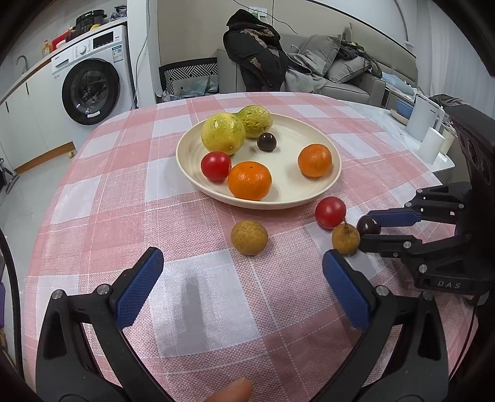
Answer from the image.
Jaw opening for the dark grape seen at <267, 141> in cm? Number only.
Answer: 2.5
Determine whether the cream plate seen at <293, 189> or the dark jacket seen at <251, 42> is closer to the camera.
Answer: cream plate
What gripper opening do I need for the speckled brown round fruit seen at <248, 235> in cm? Number only.
Answer: 2.7
For this image, determine the depth of the speckled brown round fruit seen at <248, 235>. Measure in cm. Number only.
Answer: 13.3
What's the as-the-crow-flies distance from the cream plate seen at <293, 189> to the dark grape seen at <267, 141> in cm? Number only.
Answer: 7.4
